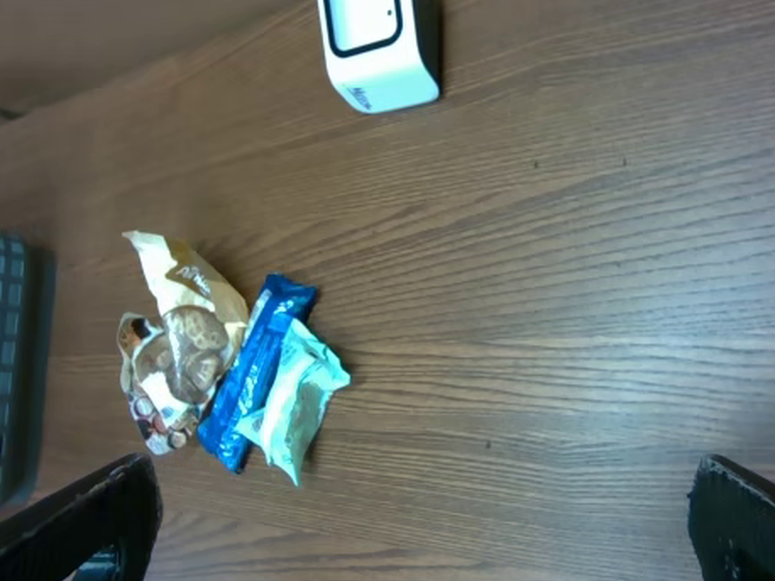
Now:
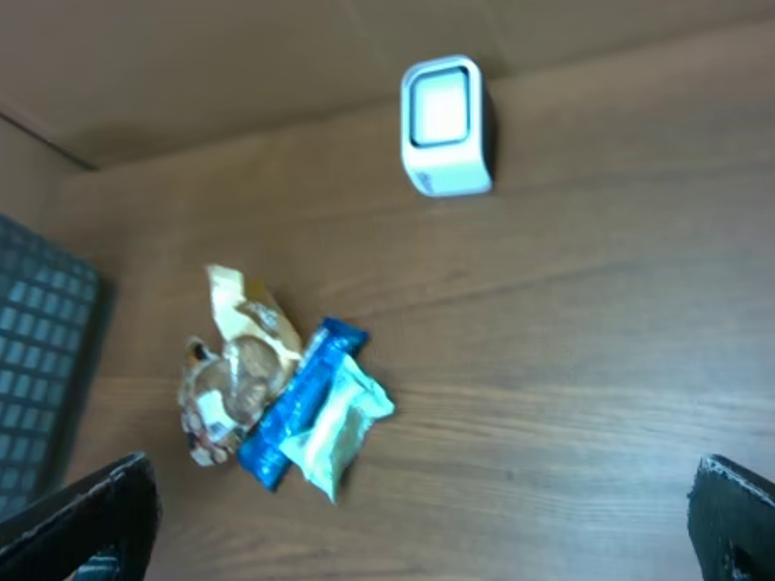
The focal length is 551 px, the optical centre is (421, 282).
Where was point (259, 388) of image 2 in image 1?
[208, 362]
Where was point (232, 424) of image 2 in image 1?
[183, 405]
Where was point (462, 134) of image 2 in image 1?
[394, 31]
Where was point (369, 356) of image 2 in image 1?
[322, 315]
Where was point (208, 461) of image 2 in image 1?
[166, 448]
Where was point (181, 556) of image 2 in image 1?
[161, 541]
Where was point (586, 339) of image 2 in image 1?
[566, 277]
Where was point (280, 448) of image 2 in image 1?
[236, 429]
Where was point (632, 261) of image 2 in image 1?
[617, 173]
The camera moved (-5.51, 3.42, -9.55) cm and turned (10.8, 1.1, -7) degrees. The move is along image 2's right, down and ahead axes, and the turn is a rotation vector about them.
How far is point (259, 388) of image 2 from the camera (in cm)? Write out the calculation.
In image 1: (208, 362)
Lens distortion: small
Without the rotation = (208, 362) rotated by (-10.8, -1.1, 7) degrees = (171, 444)
Parallax in x = 171 - 259 = -88 px
Pixels from centre = 171 - 421 = -250 px
Depth = (focal length · move right - pixels from centre · move ahead) / parallax = (551 · (-5.51) - (-250) · (-9.55)) / (-88) = (-3036.01 - 2387.5) / (-88) = -5423.51 / (-88) = 61.6 cm
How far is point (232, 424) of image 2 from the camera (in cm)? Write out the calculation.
In image 1: (183, 405)
Lens distortion: small
Without the rotation = (183, 405) rotated by (-10.8, -1.1, 7) degrees = (135, 488)
Parallax in x = 135 - 232 = -97 px
Pixels from centre = 135 - 421 = -286 px
Depth = (focal length · move right - pixels from centre · move ahead) / parallax = (551 · (-5.51) - (-286) · (-9.55)) / (-97) = (-3036.01 - 2731.3) / (-97) = -5767.31 / (-97) = 59.5 cm
